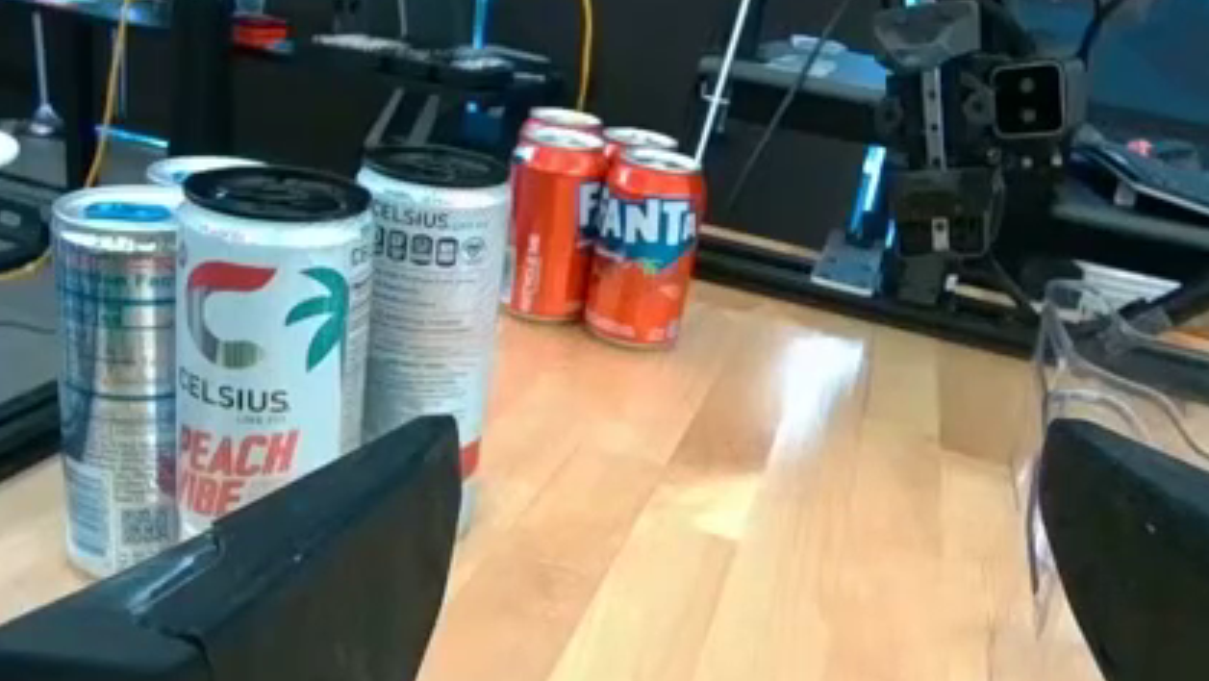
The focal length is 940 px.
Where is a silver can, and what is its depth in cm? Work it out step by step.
Location: (275, 229)
Opposite edges: (177, 352), (365, 352)
Span in pixels = 365 − 177 = 188 px
Actual span ≈ 5.5 cm
Distance from the camera = focal length × actual span ÷ span in pixels = 940 × 5.5 ÷ 188 = 27.5 cm
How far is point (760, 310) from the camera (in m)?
0.743
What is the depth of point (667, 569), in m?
0.405
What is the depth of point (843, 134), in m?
1.211
